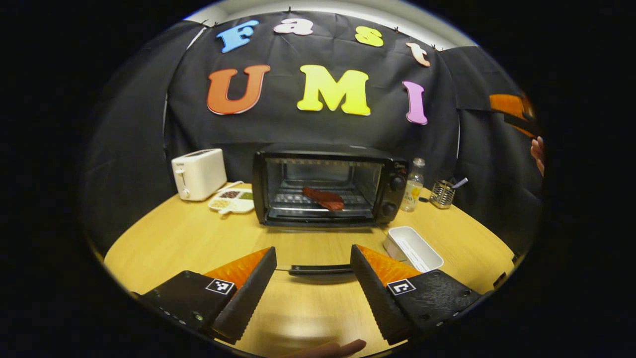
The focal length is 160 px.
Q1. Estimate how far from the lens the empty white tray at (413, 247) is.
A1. 26.7 centimetres

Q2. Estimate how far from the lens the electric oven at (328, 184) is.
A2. 53.1 centimetres

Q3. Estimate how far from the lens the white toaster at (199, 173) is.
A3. 38.5 centimetres

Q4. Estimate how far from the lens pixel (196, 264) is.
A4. 19.6 centimetres

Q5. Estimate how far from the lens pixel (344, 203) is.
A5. 39.3 centimetres

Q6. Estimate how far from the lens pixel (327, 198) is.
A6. 37.4 centimetres

